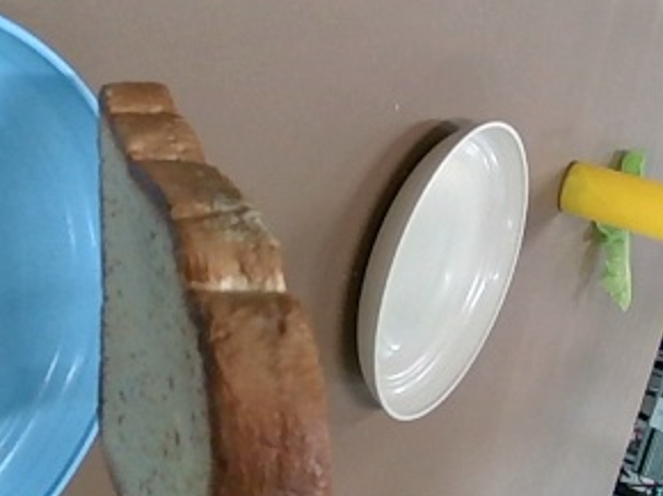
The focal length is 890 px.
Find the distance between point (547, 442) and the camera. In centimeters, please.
About 107.9 centimeters
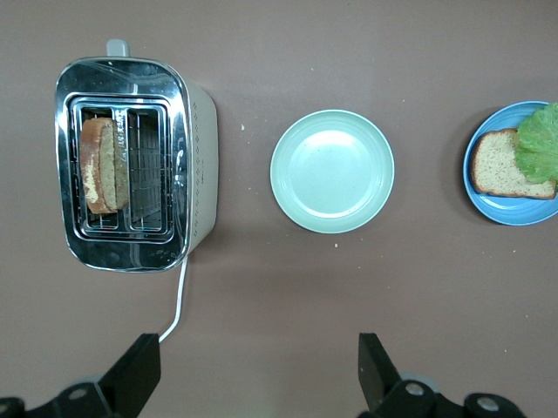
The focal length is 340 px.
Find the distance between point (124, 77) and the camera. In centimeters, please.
About 36.7 centimeters
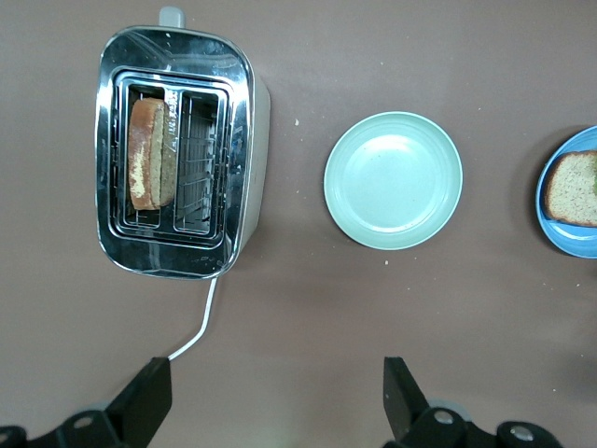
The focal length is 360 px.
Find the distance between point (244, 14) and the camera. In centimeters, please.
About 49.6 centimeters
